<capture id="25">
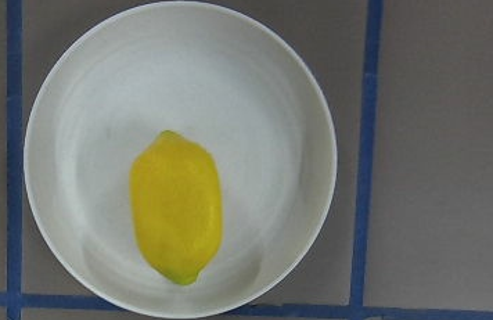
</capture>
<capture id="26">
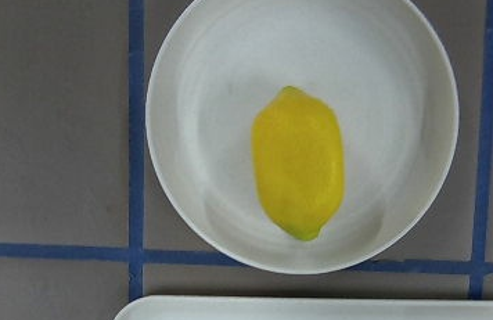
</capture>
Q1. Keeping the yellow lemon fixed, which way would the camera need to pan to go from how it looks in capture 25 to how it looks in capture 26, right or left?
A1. left

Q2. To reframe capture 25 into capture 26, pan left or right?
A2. left

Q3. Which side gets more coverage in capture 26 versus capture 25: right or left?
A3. left

